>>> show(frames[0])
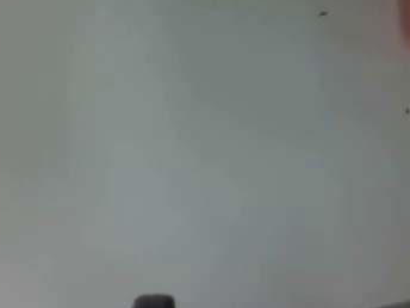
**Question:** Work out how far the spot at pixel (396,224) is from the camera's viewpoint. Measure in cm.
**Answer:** It's roughly 36.2 cm from the lens.

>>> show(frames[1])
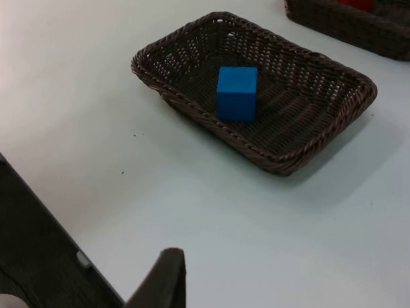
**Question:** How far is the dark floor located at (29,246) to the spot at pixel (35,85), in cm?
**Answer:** approx 83.4 cm

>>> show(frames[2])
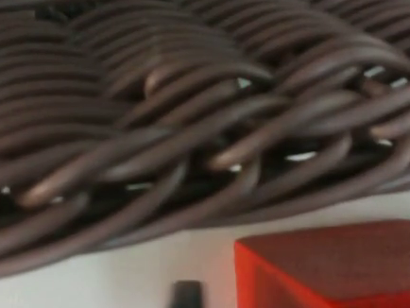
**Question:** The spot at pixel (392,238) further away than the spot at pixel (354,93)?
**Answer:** Yes

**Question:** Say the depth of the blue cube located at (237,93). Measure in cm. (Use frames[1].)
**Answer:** 51.4 cm, roughly.

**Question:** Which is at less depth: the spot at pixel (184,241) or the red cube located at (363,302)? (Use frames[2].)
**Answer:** Closer: the red cube located at (363,302)

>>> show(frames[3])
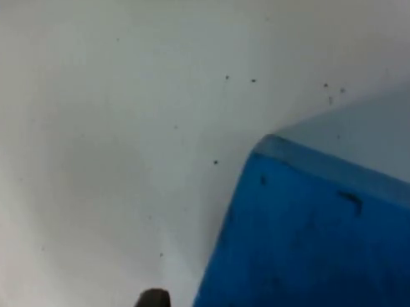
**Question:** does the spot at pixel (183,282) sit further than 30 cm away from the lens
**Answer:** No

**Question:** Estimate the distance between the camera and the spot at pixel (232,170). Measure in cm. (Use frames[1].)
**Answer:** I'd say 50.7 cm.

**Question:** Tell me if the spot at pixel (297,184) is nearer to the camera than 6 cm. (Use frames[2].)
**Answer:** No

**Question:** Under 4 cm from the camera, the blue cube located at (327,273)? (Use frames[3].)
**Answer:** No

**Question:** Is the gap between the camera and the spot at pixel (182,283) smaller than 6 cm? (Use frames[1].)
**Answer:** No

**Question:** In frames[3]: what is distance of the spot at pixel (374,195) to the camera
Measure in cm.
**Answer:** It's about 8.6 cm away.

